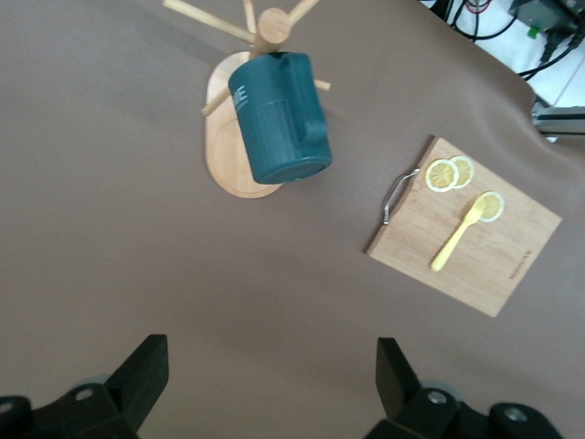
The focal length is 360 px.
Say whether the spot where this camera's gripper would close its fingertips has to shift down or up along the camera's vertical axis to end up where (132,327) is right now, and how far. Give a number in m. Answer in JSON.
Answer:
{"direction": "down", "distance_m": 0.117}

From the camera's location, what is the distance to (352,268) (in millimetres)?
654

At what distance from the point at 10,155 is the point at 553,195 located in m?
0.930

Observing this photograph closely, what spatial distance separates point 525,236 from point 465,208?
0.510 ft

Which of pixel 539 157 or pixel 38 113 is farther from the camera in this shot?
pixel 539 157

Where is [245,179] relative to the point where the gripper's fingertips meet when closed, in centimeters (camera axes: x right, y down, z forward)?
(-6.9, -13.2, 40.1)

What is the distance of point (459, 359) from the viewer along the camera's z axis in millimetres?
763

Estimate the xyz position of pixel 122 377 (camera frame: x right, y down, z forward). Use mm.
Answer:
(-58, 51, 117)

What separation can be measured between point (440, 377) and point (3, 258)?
0.842 meters

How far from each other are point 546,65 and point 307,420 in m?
0.802

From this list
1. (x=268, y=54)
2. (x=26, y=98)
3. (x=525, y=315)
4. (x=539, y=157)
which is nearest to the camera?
(x=268, y=54)

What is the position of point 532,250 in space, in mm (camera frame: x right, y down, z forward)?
(474, 53, 702)

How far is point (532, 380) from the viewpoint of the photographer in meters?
0.819

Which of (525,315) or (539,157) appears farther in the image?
(525,315)

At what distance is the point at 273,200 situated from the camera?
593 millimetres

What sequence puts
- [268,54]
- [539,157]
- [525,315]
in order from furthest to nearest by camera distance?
[525,315] > [539,157] > [268,54]

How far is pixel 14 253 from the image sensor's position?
0.538 m

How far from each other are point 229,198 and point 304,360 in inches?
13.78

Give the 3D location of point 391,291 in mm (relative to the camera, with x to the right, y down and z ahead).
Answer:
(186, 131, 683)

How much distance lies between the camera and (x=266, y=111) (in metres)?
0.294

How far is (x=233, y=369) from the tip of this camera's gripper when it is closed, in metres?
0.551

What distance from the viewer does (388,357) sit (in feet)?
0.433

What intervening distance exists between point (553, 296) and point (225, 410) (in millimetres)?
732

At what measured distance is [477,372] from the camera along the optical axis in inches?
30.76

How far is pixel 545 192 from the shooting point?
2.225 ft

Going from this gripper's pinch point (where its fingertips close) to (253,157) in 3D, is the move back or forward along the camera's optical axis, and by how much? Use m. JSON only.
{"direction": "forward", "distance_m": 0.144}
